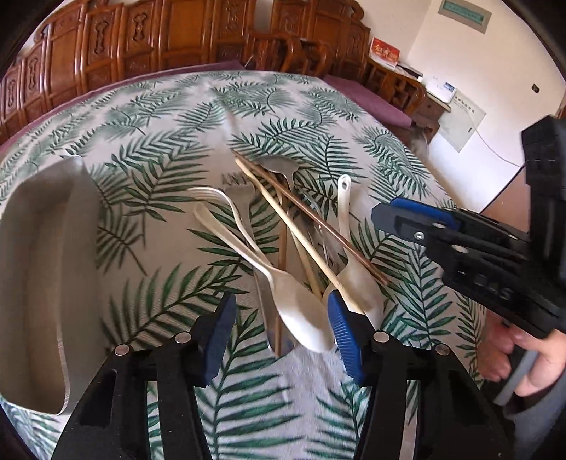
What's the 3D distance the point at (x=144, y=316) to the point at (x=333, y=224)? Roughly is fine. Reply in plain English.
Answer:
~18 centimetres
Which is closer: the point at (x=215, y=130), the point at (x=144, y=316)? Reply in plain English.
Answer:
The point at (x=144, y=316) is the nearer one.
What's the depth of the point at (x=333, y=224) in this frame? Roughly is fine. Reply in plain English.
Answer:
It's 21 centimetres away.
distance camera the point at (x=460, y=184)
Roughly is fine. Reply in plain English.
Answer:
About 119 centimetres.
